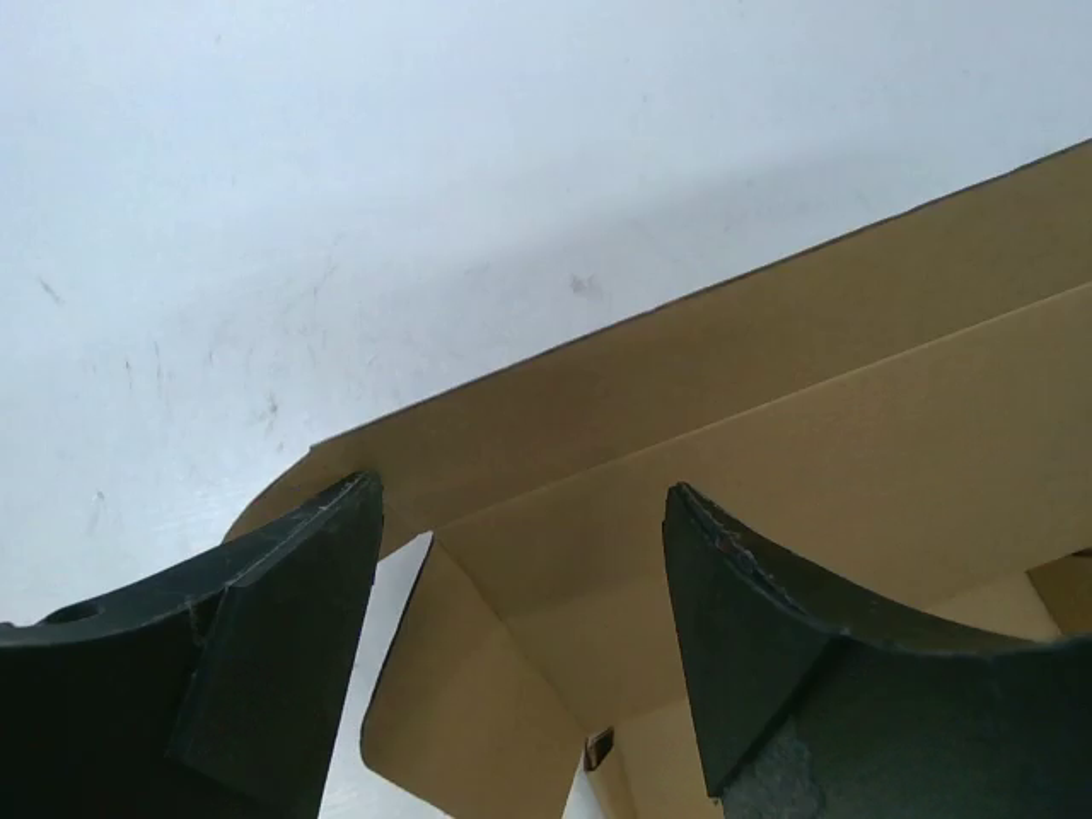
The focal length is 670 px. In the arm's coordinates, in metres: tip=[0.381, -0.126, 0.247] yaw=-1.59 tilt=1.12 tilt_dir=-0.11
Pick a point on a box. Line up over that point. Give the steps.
Box: at (877, 396)
Where the gripper would land: (461, 537)
Error right in the image ≈ 0.110 m
Error up in the image ≈ 0.034 m
Image right, in the arm's axes = (cos(yaw), sin(yaw)) = (cos(-1.59), sin(-1.59)) = (-0.019, -1.000)
Image up, in the arm's axes = (-sin(yaw), cos(yaw)) = (1.000, -0.019)
Move = error right · image right + error up · image up = 0.110 · (-0.019, -1.000) + 0.034 · (1.000, -0.019) = (0.032, -0.111) m
New position = tip + move = (0.381, -0.126) + (0.032, -0.111) = (0.413, -0.237) m
Length of the move = √(0.032² + (-0.111)²) = 0.116 m
Lined up already (within 0.02 m)? 0.116 ≥ 0.02, so no
